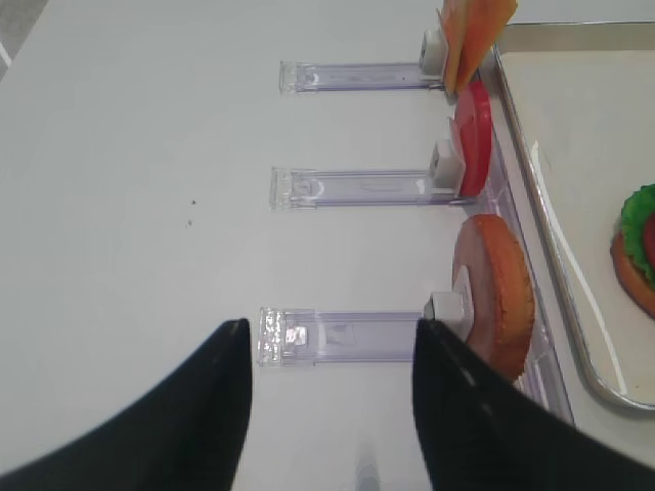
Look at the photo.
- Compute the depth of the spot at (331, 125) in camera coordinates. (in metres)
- It's roughly 0.445 metres from the lens.
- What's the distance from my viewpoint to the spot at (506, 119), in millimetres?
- About 442 millimetres from the camera.
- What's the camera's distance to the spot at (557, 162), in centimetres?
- Depth: 41.2 centimetres.
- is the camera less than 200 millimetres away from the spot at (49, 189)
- no
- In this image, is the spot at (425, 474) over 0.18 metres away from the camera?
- yes
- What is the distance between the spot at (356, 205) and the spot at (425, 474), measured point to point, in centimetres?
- Close to 19.3 centimetres.
